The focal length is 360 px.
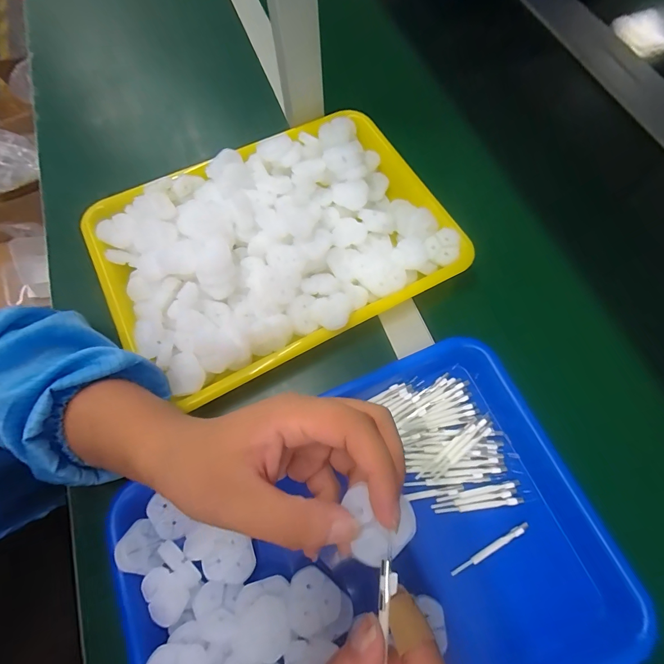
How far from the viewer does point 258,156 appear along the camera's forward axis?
1.264 feet

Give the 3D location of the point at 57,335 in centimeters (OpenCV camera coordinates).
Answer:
(-19.5, 0.3, 26.7)

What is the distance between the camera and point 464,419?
305 millimetres

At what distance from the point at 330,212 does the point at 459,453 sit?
26.5cm

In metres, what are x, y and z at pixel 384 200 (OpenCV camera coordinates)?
(0.060, -0.147, 0.402)

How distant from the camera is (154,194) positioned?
38.0 centimetres

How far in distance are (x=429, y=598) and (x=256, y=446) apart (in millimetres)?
191

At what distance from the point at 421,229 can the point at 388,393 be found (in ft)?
0.562

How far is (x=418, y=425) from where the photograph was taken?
30.0cm

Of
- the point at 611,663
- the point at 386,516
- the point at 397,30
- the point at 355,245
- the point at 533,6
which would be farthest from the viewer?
the point at 397,30

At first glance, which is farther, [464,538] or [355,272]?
[355,272]

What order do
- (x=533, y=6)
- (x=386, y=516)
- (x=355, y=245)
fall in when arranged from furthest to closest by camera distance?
(x=533, y=6), (x=355, y=245), (x=386, y=516)

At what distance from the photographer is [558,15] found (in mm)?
659

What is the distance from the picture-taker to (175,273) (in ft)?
1.111

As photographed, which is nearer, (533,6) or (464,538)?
(464,538)

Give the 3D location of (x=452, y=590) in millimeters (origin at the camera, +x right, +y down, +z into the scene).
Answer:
(90, 193, 263)

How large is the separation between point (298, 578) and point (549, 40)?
3.238ft

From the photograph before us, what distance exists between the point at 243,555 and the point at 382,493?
16.3 cm

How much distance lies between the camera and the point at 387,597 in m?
0.162

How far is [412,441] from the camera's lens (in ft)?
0.973

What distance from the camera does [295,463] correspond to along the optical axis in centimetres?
22.9

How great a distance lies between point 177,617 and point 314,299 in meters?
0.257

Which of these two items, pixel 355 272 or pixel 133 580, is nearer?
pixel 133 580
